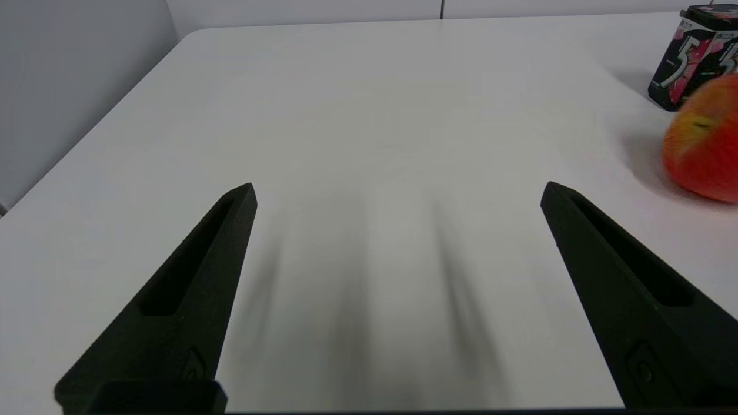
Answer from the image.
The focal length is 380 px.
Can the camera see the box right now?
Yes.
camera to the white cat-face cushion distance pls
No white cat-face cushion in this image.
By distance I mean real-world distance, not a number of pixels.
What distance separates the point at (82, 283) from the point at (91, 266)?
Approximately 0.013 m.
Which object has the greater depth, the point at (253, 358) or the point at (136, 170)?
The point at (136, 170).
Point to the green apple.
No green apple visible.
